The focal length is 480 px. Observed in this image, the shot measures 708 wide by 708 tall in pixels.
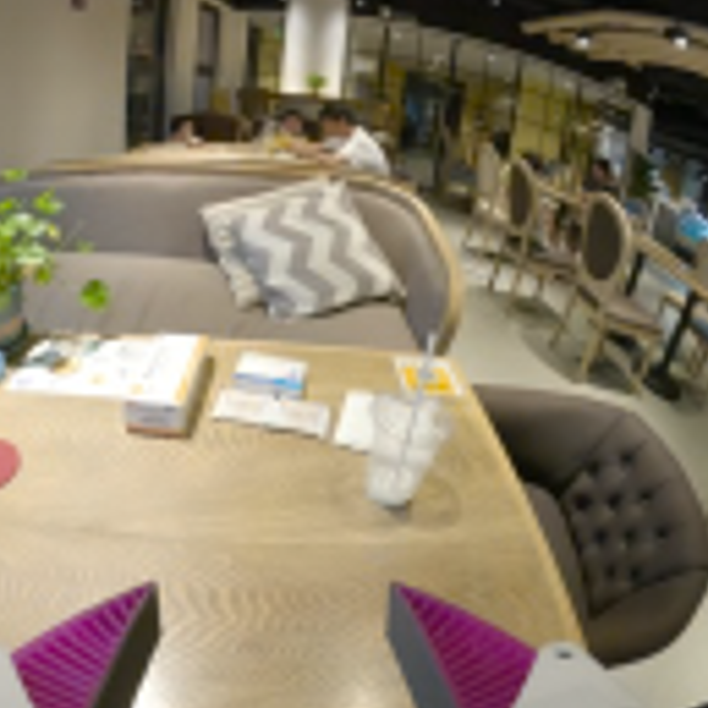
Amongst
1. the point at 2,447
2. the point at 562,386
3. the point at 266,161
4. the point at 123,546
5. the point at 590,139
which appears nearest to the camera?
the point at 123,546

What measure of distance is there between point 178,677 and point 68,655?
0.29 m

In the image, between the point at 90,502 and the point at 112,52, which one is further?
the point at 112,52

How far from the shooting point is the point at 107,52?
2.52 meters

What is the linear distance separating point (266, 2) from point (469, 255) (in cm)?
413.8

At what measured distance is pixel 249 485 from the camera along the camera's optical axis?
1.638 feet

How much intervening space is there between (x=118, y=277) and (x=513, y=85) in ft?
19.86

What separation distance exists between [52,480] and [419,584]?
1.343ft

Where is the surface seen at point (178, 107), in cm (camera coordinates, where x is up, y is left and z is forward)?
(256.8, 164.4, 417.3)

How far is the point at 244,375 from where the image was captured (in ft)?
2.11

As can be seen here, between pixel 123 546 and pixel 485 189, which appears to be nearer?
pixel 123 546

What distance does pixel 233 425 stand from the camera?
0.58 meters

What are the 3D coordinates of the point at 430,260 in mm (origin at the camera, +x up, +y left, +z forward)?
(268, -224, 1350)

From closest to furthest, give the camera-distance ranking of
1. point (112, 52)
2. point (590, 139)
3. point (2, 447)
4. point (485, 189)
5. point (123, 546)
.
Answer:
point (123, 546) → point (2, 447) → point (112, 52) → point (485, 189) → point (590, 139)

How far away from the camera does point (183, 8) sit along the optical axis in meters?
3.70

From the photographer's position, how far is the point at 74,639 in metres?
0.09

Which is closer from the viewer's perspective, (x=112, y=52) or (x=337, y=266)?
(x=337, y=266)

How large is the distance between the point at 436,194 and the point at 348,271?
5.22m

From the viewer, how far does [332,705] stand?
1.003 feet

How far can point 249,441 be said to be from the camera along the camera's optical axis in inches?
22.08

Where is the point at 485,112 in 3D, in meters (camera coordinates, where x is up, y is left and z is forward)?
(3.229, -1.859, 5.646)

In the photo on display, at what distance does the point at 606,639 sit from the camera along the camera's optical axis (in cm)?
48.1

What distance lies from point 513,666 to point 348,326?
48.11 inches
